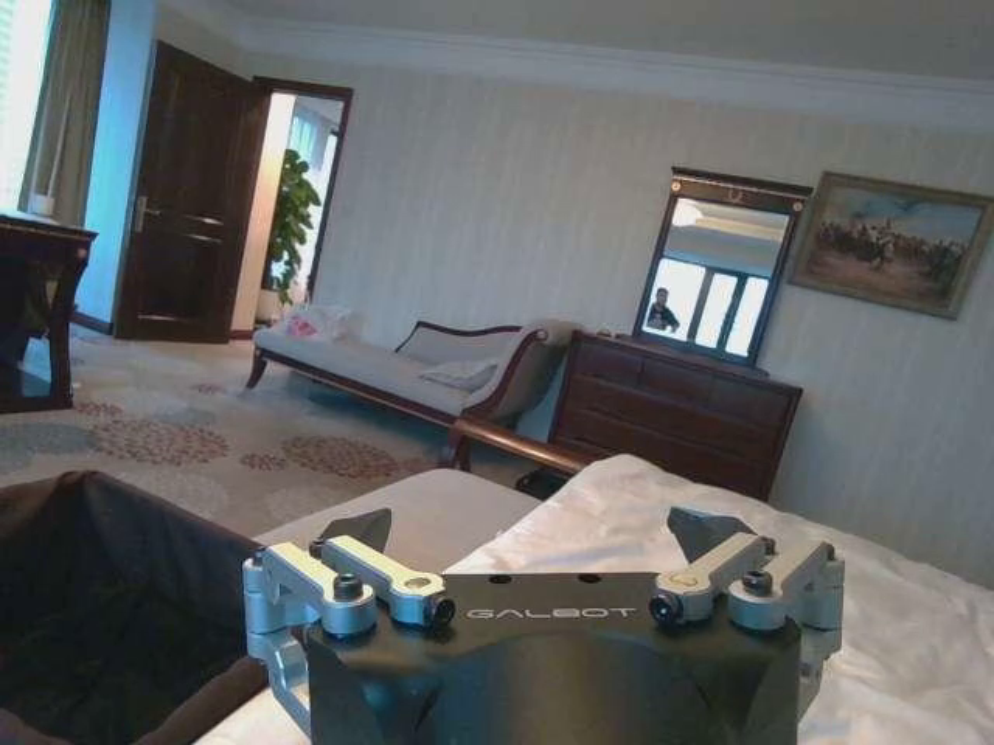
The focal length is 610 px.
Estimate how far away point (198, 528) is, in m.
0.98
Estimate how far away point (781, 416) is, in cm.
386.0
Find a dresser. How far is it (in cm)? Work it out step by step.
Location: (709, 419)
Edges: (562, 384), (784, 441)
Size in the image = √((784 − 562)² + (441 − 384)²) = 229 px
Physical size ≈ 150.1 cm
Depth = focal length × physical size / size in the image = 610 × 150.1 / 229 = 399.8 cm
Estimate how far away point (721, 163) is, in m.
4.50
